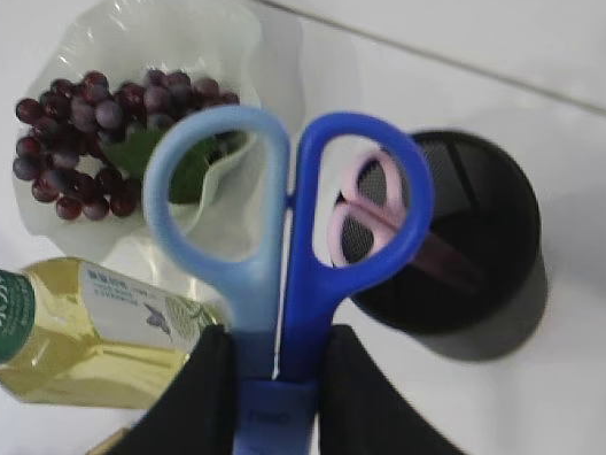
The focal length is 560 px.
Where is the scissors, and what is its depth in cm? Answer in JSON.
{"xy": [273, 433], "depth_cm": 11.8}
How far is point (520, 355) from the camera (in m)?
0.290
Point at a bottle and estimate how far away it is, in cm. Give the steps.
Position in the image: (67, 330)
Opposite edges: (55, 402), (66, 257)
Span in the image = sqrt((66 - 55)**2 + (402 - 257)**2) = 145 px
Physical span ~ 7.0 cm
Distance = focal length * physical span / span in the image = 560 * 7.0 / 145 = 27.0 cm
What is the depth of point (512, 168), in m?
0.224
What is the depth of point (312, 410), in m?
0.116
